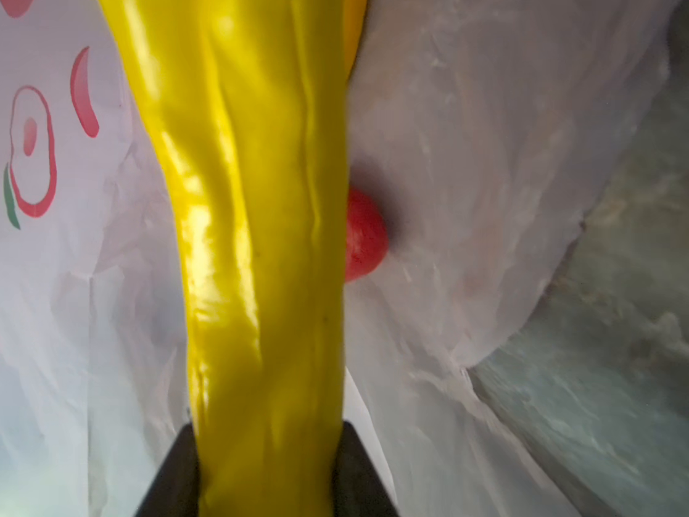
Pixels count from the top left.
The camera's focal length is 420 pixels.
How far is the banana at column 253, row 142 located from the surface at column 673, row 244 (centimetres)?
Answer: 9.8 cm
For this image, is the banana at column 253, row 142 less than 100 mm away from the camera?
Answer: yes
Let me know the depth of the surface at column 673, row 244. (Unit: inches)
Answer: 4.2 in
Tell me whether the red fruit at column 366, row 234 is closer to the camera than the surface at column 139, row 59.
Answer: no
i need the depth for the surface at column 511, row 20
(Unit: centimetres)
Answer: 11.2 cm
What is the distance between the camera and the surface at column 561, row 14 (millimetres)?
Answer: 103 mm
